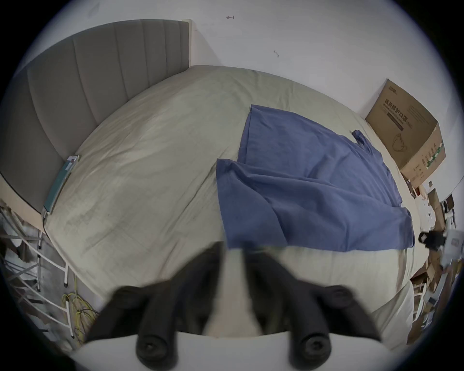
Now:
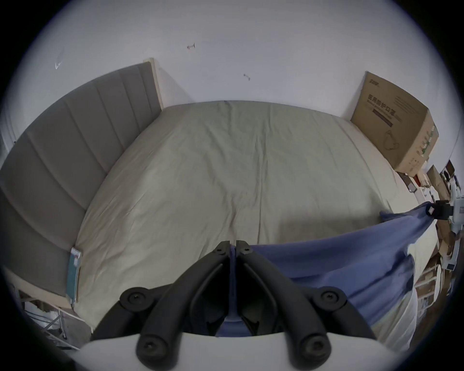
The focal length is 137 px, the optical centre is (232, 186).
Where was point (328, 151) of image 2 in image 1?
[342, 124]
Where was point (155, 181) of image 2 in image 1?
[182, 101]
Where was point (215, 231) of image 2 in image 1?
[240, 137]
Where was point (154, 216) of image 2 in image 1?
[177, 121]
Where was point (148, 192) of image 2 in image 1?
[173, 107]
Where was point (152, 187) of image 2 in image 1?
[178, 105]
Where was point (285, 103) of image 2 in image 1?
[307, 85]
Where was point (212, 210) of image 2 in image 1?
[238, 124]
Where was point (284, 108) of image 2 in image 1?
[306, 88]
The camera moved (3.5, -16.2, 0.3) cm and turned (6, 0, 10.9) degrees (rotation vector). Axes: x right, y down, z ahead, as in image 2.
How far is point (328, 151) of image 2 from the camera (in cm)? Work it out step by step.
Same point in image 1: (342, 124)
Lens distortion: too large to triangulate
Estimated depth ≈ 44.9 cm
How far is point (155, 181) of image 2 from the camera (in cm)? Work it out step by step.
Same point in image 1: (182, 101)
Lens distortion: too large to triangulate
Estimated depth ≈ 35.4 cm
